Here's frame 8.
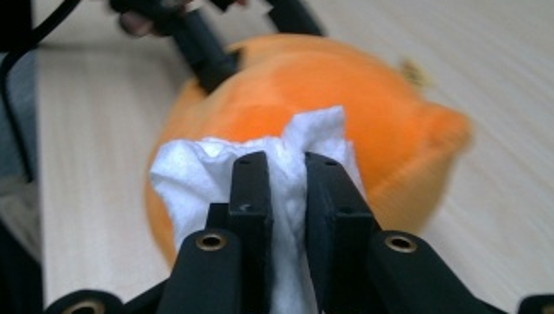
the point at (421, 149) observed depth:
11.7 cm
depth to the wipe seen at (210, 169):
9.1 cm
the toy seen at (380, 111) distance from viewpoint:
12.0 cm
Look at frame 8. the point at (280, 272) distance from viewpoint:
8.2 cm
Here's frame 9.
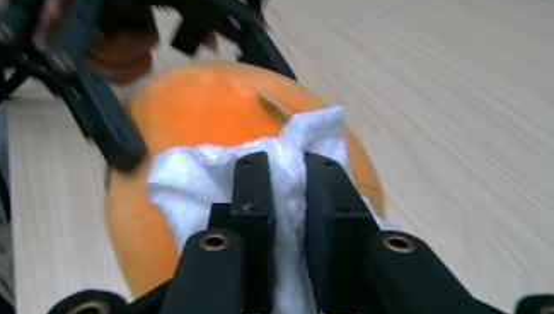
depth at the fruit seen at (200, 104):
12.0 cm
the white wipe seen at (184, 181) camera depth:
8.9 cm
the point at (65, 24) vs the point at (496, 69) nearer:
the point at (65, 24)
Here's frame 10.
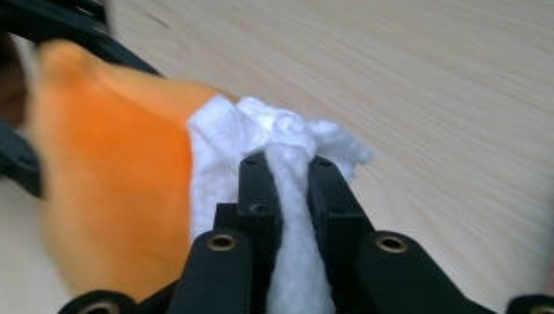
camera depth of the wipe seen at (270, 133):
11.5 cm
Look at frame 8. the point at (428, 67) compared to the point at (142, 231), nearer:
the point at (142, 231)
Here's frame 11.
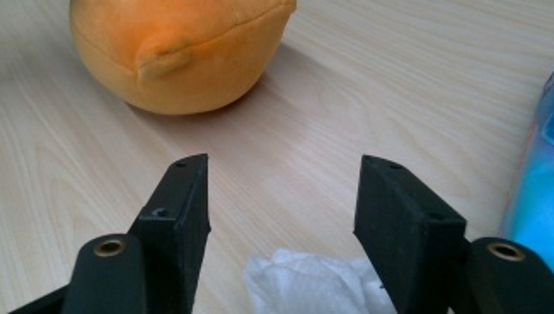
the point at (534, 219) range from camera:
13.5 cm
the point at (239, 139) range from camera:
24.1 cm
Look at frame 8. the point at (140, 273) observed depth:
18.8 cm
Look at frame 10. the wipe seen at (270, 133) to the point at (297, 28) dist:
30.9 cm
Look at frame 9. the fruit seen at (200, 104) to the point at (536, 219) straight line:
22.1 cm
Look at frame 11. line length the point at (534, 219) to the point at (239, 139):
15.9 cm
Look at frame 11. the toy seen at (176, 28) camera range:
18.5 cm
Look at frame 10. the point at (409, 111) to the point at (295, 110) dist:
8.9 cm
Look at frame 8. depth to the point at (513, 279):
19.5 cm
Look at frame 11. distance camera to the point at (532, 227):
13.3 cm
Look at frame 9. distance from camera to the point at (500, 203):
24.3 cm
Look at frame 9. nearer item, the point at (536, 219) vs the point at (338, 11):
the point at (536, 219)
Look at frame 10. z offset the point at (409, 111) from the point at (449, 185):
5.0 cm
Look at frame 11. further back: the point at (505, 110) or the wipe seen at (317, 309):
the point at (505, 110)
